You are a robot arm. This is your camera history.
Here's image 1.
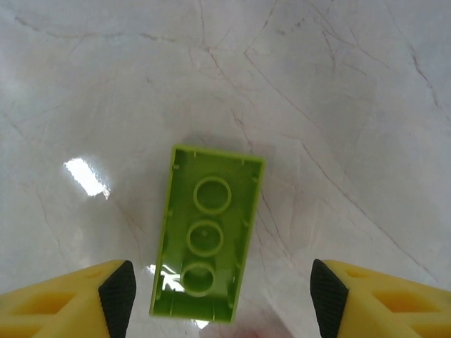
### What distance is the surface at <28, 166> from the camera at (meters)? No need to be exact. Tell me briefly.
About 0.10 m from the camera.

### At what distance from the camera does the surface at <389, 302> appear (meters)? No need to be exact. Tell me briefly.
Maybe 0.07 m.

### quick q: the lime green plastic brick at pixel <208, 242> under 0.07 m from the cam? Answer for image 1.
No

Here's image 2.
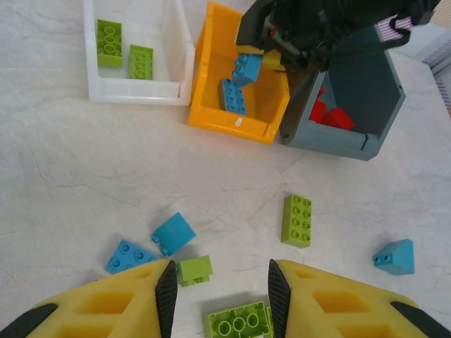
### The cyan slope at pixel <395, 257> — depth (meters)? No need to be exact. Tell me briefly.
0.38 m.

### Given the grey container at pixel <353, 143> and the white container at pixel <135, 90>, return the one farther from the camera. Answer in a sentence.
The grey container is the farther one.

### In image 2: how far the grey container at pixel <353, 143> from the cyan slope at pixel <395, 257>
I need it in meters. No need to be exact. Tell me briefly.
About 0.17 m apart.

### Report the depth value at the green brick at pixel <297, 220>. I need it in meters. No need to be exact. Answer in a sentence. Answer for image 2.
It's about 0.36 m away.

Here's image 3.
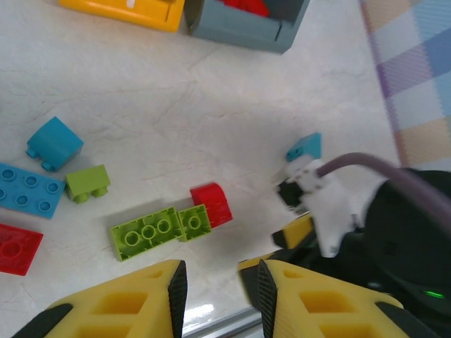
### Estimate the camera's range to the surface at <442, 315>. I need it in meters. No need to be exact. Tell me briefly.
Estimated at 0.17 m.

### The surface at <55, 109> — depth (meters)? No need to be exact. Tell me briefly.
0.26 m from the camera.

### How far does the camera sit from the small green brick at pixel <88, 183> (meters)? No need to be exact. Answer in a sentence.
That's 0.23 m.

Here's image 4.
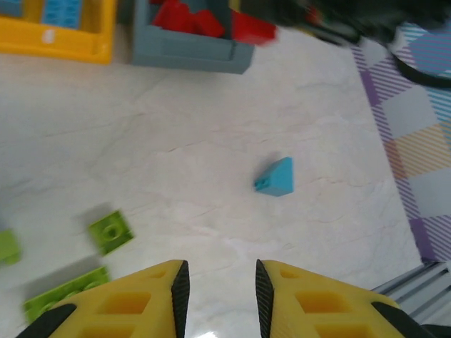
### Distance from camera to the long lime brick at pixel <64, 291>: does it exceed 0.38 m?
No

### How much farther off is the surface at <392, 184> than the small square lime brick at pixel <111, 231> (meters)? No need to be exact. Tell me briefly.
Something like 0.29 m.

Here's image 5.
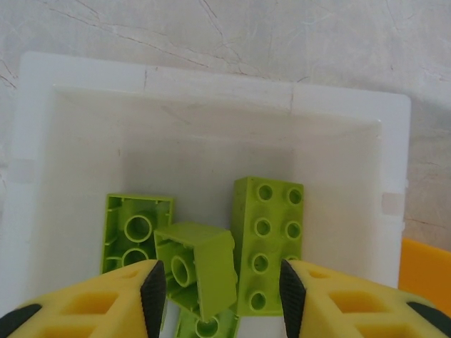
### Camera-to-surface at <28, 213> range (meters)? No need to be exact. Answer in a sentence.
It's about 0.08 m away.

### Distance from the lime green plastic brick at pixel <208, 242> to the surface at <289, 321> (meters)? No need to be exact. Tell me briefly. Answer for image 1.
About 0.06 m.

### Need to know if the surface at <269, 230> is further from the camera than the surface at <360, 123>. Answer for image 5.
Yes

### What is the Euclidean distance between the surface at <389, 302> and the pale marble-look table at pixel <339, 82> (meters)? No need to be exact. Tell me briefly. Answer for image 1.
Roughly 0.07 m in a straight line.

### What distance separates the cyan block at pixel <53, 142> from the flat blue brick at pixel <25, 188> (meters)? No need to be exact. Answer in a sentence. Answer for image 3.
I'd say 0.04 m.

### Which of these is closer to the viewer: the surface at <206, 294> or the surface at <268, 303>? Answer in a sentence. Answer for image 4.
The surface at <268, 303> is closest.

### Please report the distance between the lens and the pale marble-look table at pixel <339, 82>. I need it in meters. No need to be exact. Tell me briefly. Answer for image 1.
Close to 0.11 m.

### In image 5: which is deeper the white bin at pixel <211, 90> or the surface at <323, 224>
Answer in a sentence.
The farther one is the surface at <323, 224>.

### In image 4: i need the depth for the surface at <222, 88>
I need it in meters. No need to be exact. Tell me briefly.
Approximately 0.39 m.

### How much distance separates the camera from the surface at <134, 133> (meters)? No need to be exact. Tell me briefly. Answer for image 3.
Approximately 0.30 m.

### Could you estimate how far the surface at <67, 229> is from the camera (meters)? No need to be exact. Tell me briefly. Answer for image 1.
0.11 m or so.

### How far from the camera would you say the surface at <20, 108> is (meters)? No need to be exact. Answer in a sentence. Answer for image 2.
It's roughly 0.31 m from the lens.

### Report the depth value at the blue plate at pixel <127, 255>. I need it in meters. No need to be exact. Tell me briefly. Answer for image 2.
0.27 m.

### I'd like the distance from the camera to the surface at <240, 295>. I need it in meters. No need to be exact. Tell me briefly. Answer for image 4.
0.32 m or so.

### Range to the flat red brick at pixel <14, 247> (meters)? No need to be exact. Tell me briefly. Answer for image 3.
0.20 m or so.

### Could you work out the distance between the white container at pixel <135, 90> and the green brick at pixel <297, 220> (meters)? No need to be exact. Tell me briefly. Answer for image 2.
Roughly 0.26 m in a straight line.

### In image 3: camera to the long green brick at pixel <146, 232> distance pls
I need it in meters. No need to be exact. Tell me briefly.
Roughly 0.27 m.

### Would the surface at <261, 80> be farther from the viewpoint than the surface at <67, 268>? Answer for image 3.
Yes

